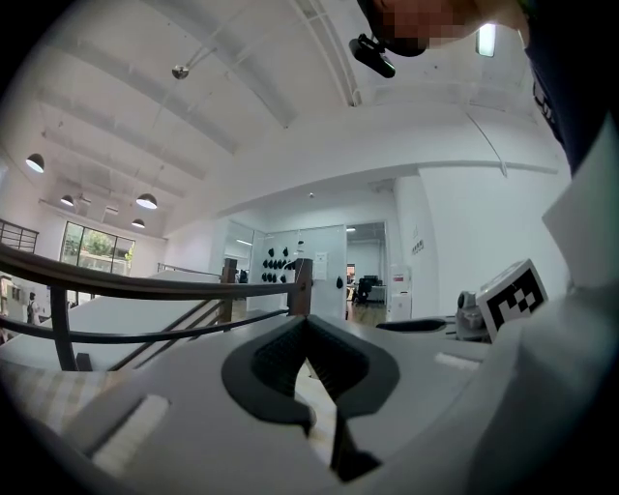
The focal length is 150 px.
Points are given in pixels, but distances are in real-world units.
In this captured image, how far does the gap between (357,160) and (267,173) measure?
1337 millimetres

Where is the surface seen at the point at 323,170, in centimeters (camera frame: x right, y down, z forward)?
(19.7, -88.4, 161.2)

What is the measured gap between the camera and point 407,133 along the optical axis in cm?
121.8

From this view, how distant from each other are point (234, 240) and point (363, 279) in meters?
4.752

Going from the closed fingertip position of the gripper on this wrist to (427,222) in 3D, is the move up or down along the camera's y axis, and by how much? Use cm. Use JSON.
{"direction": "up", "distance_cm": 27.7}

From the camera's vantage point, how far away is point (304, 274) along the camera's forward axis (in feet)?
4.955

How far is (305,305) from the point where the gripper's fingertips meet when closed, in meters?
1.466

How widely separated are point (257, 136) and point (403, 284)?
151.25 inches

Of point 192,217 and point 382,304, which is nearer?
point 192,217

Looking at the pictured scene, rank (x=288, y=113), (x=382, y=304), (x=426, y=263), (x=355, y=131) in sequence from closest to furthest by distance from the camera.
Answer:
1. (x=426, y=263)
2. (x=355, y=131)
3. (x=288, y=113)
4. (x=382, y=304)

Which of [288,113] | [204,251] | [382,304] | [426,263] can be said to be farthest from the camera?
[382,304]

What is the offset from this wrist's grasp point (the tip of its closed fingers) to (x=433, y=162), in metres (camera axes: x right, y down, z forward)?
(1.257, -0.875, 0.956)

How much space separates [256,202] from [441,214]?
2.353 metres

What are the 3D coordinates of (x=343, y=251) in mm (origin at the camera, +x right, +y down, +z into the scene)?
(870, 161, 3374)

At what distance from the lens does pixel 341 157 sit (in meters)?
1.541

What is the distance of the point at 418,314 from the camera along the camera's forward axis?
1451 millimetres

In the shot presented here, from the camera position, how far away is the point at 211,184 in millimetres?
3060

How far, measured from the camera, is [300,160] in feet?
5.970

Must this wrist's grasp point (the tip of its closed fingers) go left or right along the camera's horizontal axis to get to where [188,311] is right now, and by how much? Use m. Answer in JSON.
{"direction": "left", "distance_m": 1.656}

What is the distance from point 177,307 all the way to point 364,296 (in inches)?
223.10

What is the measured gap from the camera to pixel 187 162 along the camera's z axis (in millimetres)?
2920

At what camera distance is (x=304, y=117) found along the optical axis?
80.37 inches

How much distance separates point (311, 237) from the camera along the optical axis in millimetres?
3836

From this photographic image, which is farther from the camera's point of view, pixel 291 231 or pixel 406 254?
pixel 291 231

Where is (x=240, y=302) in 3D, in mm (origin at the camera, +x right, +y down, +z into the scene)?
(-2260, 1945, 4520)

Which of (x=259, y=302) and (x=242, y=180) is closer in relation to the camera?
(x=242, y=180)

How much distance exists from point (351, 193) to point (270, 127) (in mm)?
2411
